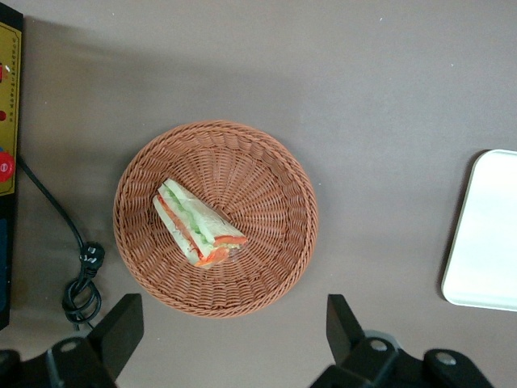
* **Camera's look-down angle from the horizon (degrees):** 80°
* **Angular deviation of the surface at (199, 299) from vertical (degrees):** 32°
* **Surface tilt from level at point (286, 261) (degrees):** 61°
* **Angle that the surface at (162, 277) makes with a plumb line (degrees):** 32°
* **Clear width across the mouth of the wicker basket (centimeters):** 27.3 centimetres
